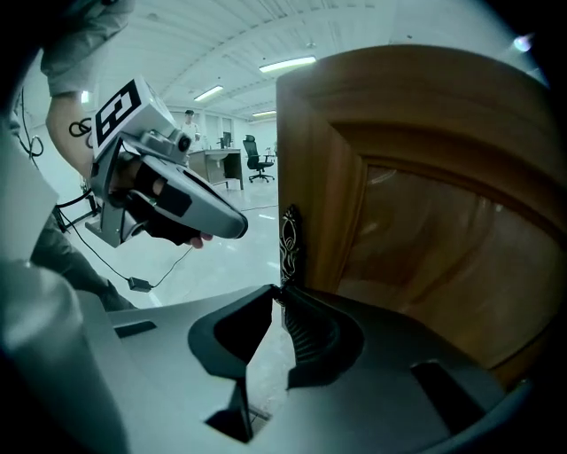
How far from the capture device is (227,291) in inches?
24.47

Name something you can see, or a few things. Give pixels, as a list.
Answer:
- dark ornate handle (289, 245)
- door panel (417, 221)

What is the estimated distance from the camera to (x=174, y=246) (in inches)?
35.99
